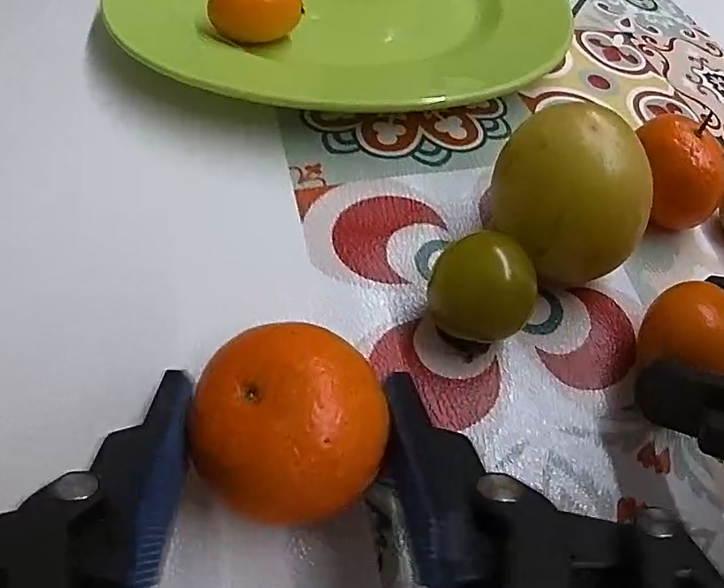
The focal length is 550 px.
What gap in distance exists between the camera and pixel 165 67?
0.548 ft

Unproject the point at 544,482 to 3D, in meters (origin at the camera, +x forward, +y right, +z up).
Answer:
(0.128, 0.047, -0.048)

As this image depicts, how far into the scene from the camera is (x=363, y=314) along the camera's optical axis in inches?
5.84

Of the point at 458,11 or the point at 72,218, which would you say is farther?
the point at 458,11

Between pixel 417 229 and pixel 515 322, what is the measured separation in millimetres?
47

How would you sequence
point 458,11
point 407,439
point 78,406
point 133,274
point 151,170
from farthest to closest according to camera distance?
point 458,11
point 151,170
point 133,274
point 78,406
point 407,439

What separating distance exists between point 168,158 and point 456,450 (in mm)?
135

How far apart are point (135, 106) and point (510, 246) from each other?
0.481 ft

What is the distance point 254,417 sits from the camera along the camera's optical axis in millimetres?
97

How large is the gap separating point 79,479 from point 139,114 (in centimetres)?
15.0

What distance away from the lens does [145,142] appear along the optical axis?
0.177 meters

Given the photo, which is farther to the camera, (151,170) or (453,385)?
(151,170)

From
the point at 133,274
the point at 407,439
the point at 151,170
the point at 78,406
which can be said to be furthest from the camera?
the point at 151,170

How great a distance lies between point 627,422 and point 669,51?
0.755ft

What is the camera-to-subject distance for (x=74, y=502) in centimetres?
7.2

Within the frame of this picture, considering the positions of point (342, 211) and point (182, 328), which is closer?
point (182, 328)

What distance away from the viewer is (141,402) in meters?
0.128

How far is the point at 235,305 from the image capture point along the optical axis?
14.6 centimetres

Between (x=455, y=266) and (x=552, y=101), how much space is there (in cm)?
12.1

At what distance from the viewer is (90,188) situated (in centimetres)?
16.3

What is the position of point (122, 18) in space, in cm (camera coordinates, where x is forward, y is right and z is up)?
(18.6, -9.5, 11.3)

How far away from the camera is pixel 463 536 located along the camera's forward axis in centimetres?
7.8

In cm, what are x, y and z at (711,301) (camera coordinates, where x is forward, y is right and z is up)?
(12.7, 9.6, -0.4)
